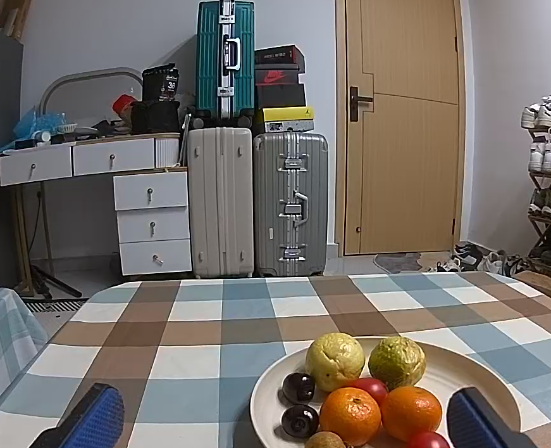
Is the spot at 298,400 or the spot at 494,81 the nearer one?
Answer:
the spot at 298,400
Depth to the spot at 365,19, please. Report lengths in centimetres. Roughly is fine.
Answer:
around 231 cm
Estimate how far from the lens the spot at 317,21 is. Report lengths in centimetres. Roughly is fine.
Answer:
around 225 cm
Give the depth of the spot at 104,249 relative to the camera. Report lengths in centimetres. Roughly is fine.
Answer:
around 221 cm
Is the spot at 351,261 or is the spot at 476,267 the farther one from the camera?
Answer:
the spot at 351,261
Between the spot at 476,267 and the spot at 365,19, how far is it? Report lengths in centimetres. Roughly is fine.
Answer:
around 174 cm
